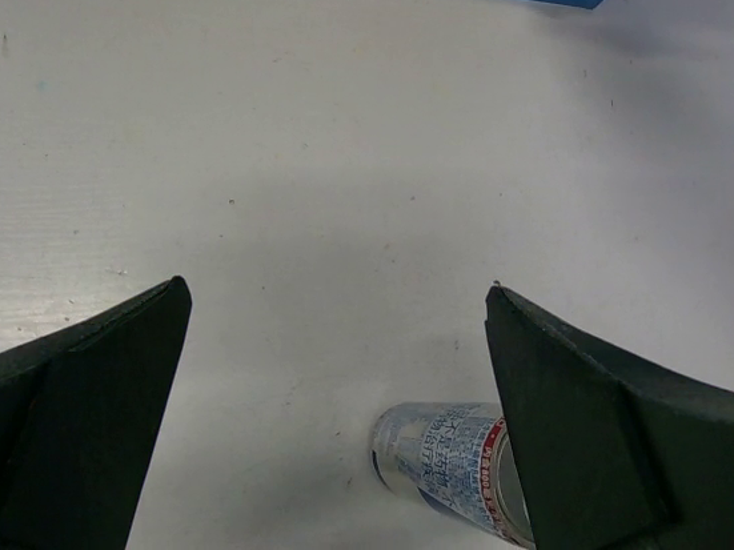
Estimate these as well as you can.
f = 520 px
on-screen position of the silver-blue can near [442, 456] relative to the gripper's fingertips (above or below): below
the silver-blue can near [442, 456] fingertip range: 11.3 centimetres
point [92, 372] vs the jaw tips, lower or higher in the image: lower
